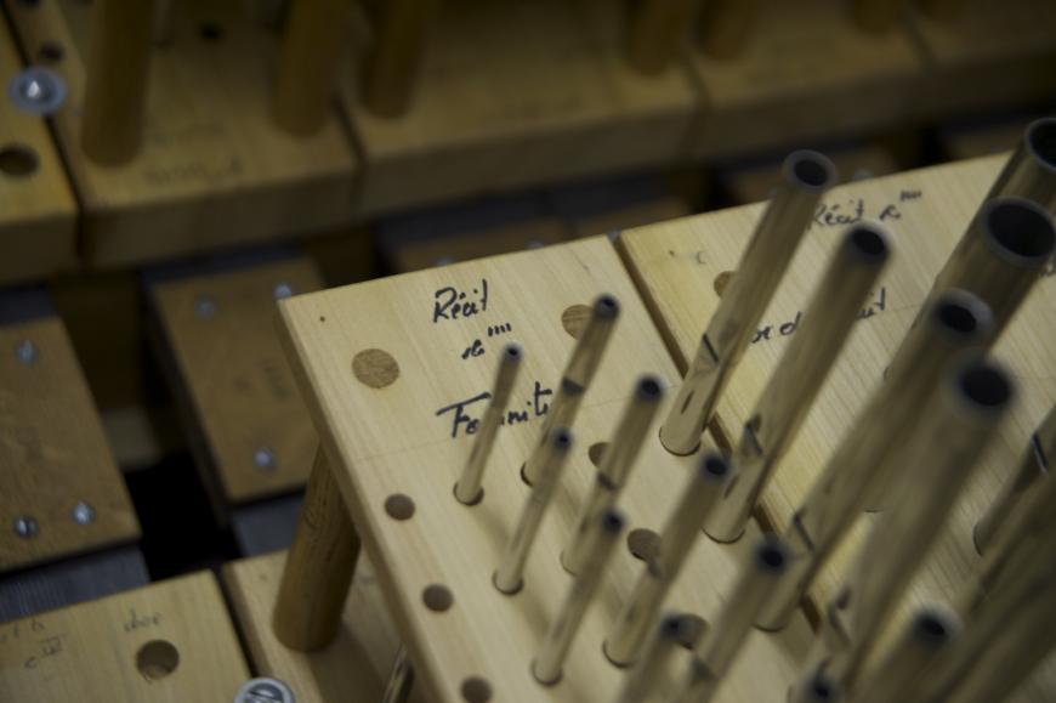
What's the minimum gripper opening that fits around the shiny metal tube at pixel (874, 441) (meters)? Round it.
About 0.02 meters, judging by the image.
What's the depth to the shiny metal tube at pixel (874, 441) (meters)? Round it.
The camera is 0.78 meters from the shiny metal tube at pixel (874, 441).
The cylindrical wooden peg at pixel (316, 566) is how far from the camera (meters)? Round it.
Around 0.97 meters.
Does the cylindrical wooden peg at pixel (316, 566) surpass 0.062 meters in width? (Y/N)
N
